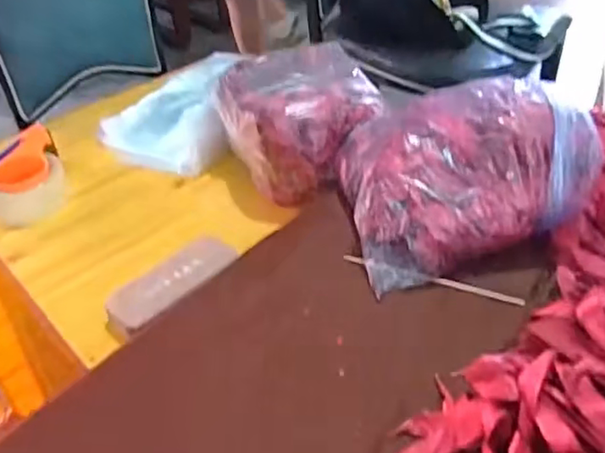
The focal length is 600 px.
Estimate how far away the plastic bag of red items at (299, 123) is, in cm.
87.8
